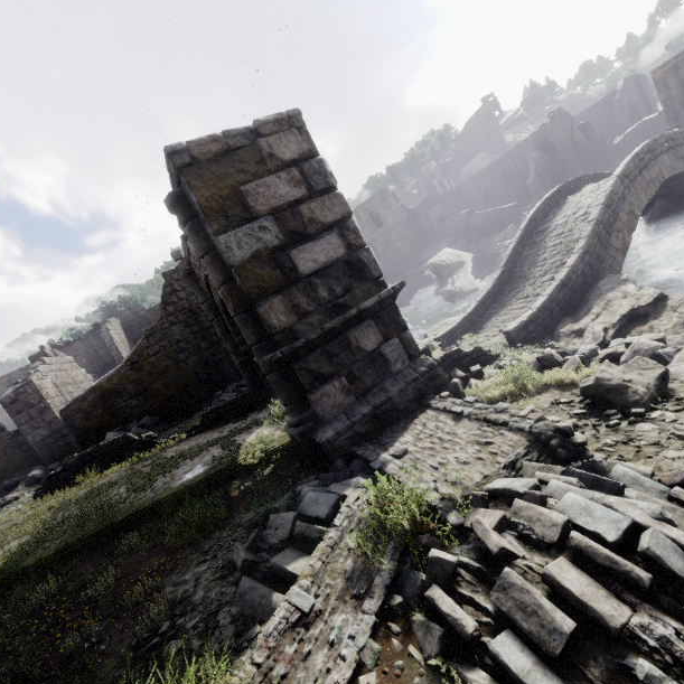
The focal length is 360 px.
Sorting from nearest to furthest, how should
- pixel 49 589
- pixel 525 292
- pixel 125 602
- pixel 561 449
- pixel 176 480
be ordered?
pixel 561 449
pixel 125 602
pixel 49 589
pixel 176 480
pixel 525 292

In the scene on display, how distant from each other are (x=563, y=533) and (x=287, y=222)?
5989mm

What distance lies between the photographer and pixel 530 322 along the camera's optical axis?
11.3m

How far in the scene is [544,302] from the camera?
1150cm

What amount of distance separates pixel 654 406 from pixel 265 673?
18.4 feet

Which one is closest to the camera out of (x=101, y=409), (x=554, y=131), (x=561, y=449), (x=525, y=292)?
(x=561, y=449)

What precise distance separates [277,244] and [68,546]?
7124 millimetres

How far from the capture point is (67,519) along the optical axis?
7.18 metres

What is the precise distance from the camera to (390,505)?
14.2ft

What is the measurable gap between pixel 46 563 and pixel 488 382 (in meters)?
8.97

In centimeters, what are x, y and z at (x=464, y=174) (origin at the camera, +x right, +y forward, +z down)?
(2662, 7822, -3657)

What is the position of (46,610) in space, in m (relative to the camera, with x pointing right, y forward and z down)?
(-4.24, 5.15, 3.86)

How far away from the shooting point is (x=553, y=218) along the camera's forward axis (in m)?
16.1

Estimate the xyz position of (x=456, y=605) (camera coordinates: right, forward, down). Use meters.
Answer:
(0.97, 2.99, 2.23)

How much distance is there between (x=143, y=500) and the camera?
720cm

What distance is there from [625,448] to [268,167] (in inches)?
272

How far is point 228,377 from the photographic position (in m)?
16.9

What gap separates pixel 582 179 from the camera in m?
17.8

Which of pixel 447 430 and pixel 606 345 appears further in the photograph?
pixel 606 345

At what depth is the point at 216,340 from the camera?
16854mm

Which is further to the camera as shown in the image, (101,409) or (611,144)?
(611,144)

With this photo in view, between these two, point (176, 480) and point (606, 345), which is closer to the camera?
point (176, 480)

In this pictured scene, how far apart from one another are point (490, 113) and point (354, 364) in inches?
3518
